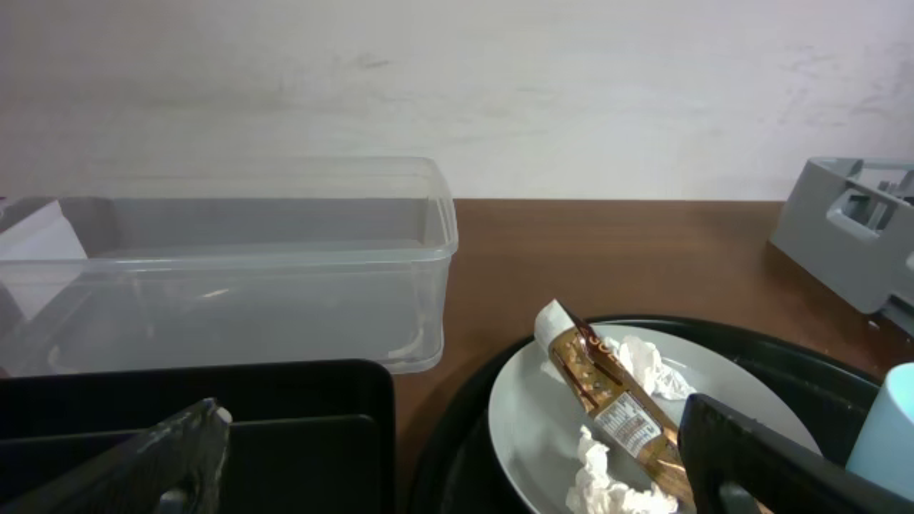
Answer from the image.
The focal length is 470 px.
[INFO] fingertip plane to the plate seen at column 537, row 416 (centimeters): 15.6
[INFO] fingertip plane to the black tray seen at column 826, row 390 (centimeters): 19.0
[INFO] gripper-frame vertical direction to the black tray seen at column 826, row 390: down
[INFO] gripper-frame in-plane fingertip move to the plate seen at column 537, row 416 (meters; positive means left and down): [-0.053, 0.154]
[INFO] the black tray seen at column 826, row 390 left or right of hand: right
